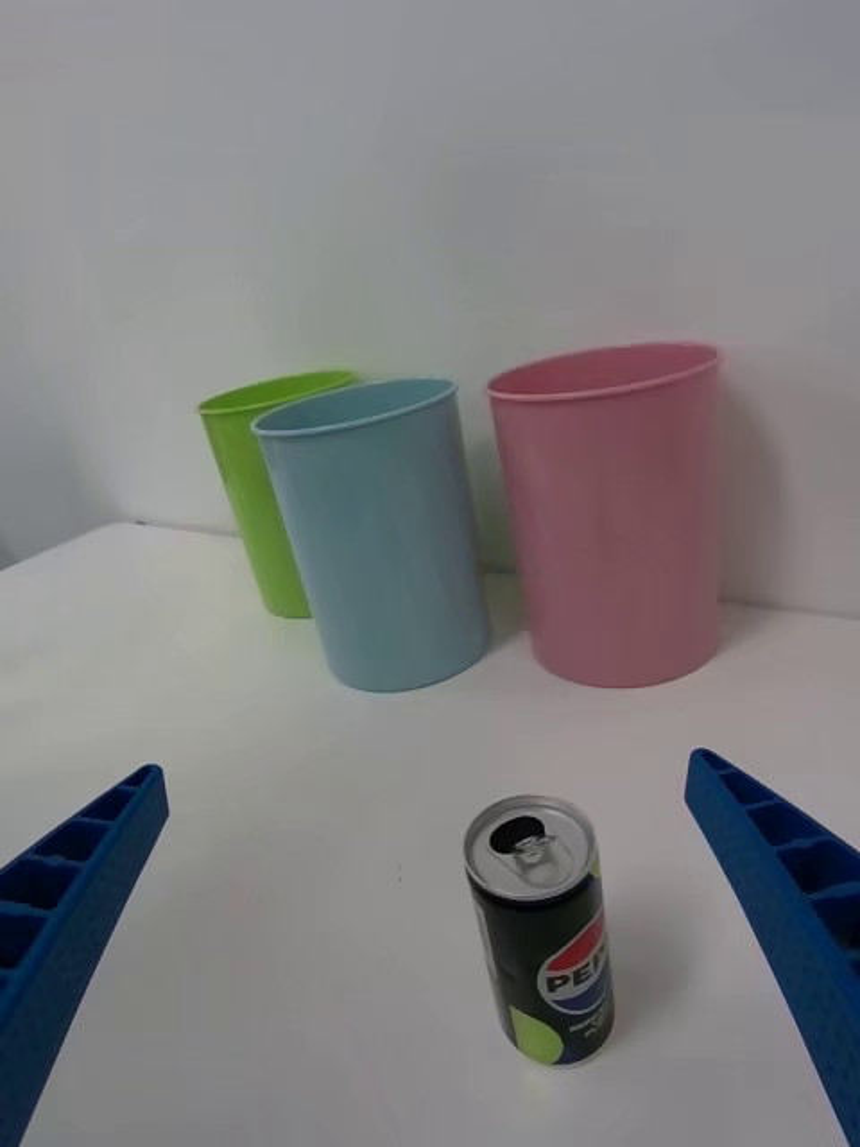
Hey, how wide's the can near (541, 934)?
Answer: 4.8 centimeters
